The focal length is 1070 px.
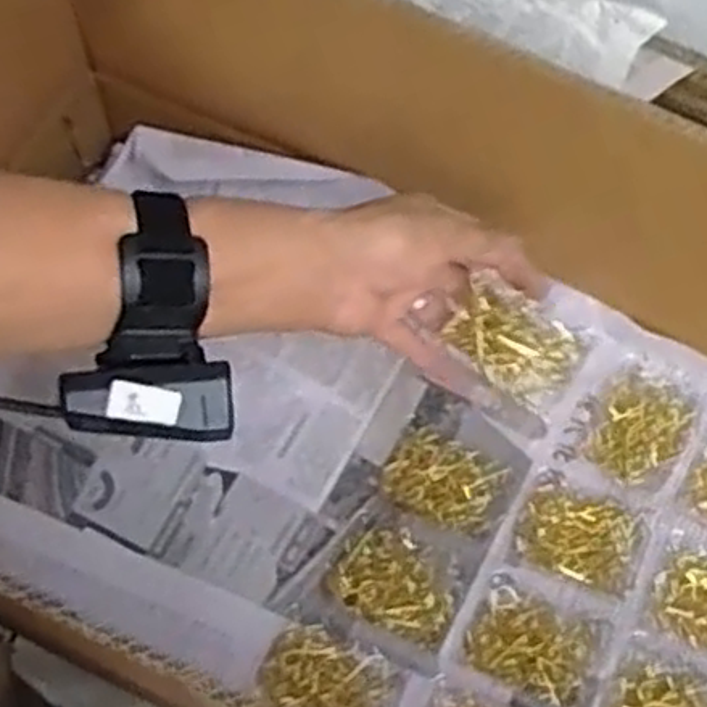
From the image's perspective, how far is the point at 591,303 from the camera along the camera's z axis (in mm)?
651

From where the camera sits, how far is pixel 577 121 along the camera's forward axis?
0.521 meters

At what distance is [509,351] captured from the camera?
0.545m

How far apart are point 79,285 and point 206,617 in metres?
0.235

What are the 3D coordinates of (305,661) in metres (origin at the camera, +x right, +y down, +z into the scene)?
(-0.026, 0.165, 0.567)

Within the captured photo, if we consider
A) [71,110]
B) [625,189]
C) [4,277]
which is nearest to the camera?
[4,277]

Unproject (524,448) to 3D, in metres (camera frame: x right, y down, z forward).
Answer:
(0.104, 0.058, 0.641)

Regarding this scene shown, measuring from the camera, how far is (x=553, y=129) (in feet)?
1.758

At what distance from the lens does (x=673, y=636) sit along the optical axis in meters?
0.589

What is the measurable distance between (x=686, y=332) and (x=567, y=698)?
0.753ft

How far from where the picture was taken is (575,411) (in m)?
0.653

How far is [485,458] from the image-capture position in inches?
24.63

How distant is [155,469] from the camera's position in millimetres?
614

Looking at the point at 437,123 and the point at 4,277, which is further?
the point at 437,123

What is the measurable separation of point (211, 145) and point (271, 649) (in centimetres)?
30.4

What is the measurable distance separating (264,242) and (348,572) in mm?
217

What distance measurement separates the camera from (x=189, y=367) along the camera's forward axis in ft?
1.492

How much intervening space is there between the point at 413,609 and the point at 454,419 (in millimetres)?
121

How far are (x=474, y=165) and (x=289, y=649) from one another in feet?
0.917

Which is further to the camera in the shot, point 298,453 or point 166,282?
point 298,453

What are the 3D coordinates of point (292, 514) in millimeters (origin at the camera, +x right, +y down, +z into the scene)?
(-35, 94, 617)

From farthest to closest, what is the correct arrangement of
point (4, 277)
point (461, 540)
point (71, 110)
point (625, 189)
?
point (71, 110), point (461, 540), point (625, 189), point (4, 277)

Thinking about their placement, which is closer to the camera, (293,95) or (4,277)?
(4,277)
